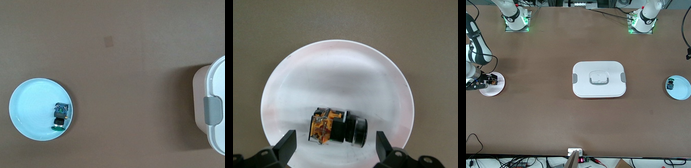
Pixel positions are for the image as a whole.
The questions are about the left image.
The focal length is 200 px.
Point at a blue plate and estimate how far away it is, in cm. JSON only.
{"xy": [27, 109], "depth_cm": 58.8}
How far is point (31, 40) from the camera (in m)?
0.562
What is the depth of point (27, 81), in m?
0.555
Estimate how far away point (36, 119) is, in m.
0.592
